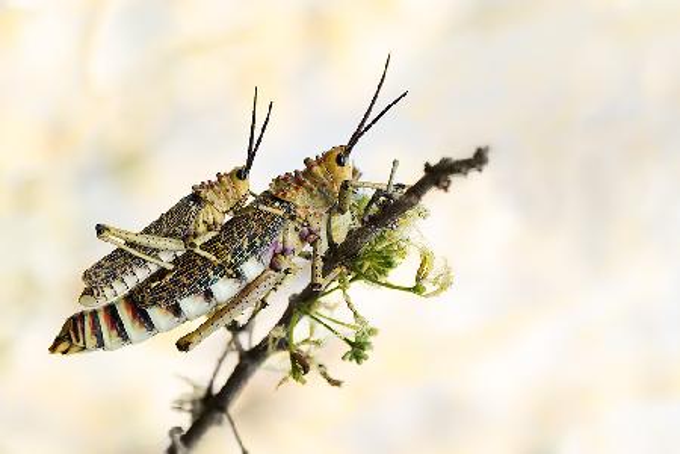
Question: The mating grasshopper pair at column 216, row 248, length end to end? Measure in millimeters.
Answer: ~80 millimeters

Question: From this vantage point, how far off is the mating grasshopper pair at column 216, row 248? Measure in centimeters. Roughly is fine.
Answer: ~28 centimeters

